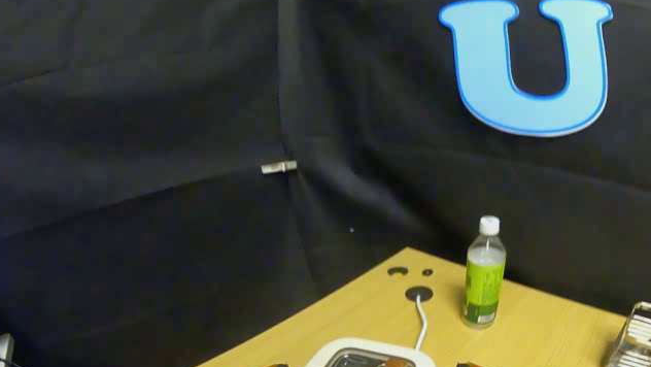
From the camera, how far is the metal rack @ (x=637, y=340)? Answer: 10.2 inches.
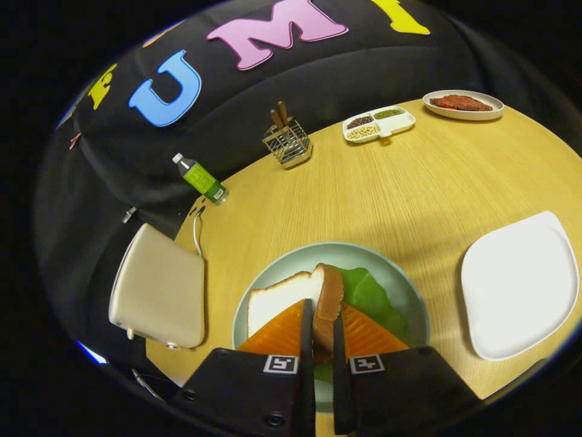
From the camera, how far is the plate @ (x=410, y=285)? Answer: 5.2 inches.
